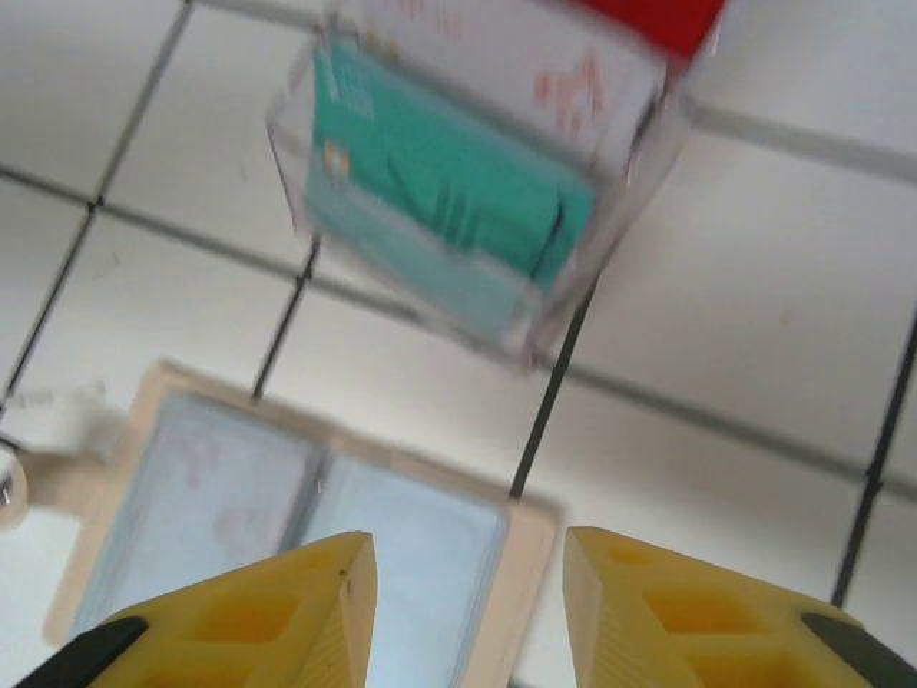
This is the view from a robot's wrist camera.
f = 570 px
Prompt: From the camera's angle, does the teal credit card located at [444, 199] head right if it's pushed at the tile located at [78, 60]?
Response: no

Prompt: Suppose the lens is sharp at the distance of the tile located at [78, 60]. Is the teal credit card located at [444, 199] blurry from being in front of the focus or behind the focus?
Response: in front of the focus

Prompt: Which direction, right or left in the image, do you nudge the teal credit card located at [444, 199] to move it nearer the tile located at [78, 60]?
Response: left

